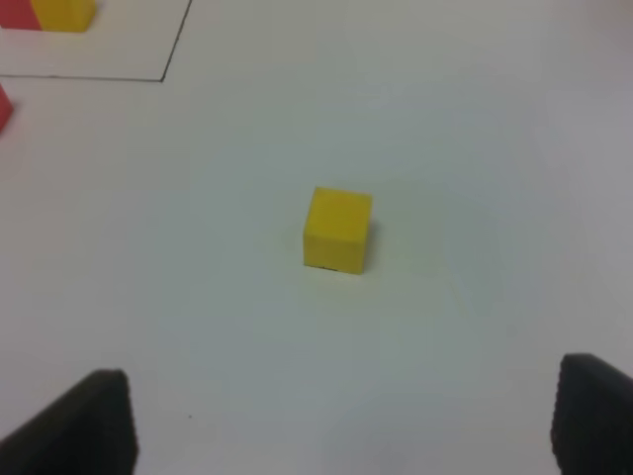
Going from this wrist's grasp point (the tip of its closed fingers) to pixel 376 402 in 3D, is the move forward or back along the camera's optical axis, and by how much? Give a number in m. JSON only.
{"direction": "forward", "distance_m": 0.241}

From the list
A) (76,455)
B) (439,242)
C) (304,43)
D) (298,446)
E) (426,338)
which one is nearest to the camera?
(76,455)

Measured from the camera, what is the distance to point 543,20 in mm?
601

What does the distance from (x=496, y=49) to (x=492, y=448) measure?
14.93 inches

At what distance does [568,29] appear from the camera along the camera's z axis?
59.4 cm

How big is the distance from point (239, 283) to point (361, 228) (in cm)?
9.2

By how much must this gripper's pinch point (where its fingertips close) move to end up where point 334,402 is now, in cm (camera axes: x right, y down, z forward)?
(0.7, 6.8, 24.1)

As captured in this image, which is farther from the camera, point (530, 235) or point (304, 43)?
point (304, 43)

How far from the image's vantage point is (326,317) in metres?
0.395

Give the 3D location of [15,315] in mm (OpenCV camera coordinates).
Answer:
(-195, 49, 392)

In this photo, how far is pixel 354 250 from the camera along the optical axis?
15.44 inches

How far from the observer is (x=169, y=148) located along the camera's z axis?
19.12 inches

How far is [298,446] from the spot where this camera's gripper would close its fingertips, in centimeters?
24.2

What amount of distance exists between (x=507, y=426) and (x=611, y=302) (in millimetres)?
120

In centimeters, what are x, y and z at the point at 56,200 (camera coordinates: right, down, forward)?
(-19.4, -2.8, 45.1)

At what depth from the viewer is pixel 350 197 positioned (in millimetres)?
406

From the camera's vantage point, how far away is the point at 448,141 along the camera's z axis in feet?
1.631

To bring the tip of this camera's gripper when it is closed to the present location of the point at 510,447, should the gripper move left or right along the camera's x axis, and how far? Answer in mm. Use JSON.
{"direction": "right", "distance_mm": 107}

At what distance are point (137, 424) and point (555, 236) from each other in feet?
1.016

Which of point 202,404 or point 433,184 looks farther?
point 433,184

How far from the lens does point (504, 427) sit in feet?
1.160

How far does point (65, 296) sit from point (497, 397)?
0.282 meters

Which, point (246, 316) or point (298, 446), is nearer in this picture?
point (298, 446)

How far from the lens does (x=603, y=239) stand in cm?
43.8

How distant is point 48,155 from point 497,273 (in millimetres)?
353

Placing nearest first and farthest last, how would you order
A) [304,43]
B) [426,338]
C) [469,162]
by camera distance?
[426,338]
[469,162]
[304,43]

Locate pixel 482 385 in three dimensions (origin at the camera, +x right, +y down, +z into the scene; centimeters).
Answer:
(10.0, 9.0, 36.9)
